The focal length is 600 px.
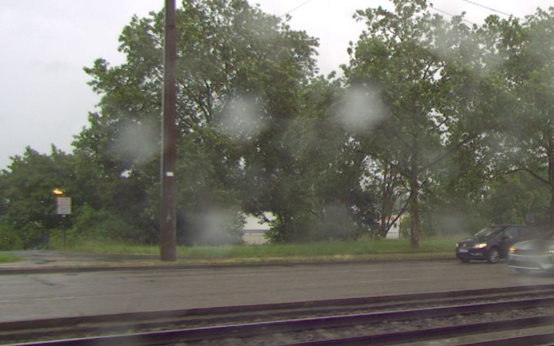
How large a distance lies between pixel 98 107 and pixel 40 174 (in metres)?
10.4

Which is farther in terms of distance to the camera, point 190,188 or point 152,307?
point 190,188

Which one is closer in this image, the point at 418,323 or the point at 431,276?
the point at 418,323

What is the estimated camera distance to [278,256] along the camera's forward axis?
68.7 feet

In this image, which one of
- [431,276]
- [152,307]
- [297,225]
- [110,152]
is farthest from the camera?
[297,225]

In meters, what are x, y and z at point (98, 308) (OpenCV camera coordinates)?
(-2.78, 2.07, 9.91)

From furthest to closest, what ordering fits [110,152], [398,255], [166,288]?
[110,152]
[398,255]
[166,288]

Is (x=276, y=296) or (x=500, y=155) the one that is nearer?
(x=276, y=296)

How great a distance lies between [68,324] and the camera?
833cm

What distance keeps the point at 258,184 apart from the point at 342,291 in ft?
95.7

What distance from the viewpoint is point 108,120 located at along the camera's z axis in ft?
134

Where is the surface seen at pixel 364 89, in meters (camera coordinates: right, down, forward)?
(4.16, -3.77, 28.34)

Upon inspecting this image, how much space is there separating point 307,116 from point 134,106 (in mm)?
12274

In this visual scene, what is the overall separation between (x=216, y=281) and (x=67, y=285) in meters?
3.07

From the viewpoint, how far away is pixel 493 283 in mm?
13088

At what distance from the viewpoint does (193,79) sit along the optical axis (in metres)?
39.7

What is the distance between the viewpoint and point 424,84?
2767 centimetres

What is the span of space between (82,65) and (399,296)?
3241cm

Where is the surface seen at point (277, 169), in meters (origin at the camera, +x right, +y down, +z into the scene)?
(0.10, -0.21, 37.55)

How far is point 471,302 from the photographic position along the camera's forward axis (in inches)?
401

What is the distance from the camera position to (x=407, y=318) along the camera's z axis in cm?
951

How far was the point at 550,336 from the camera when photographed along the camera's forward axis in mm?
7542

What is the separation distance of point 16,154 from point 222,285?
4054 centimetres
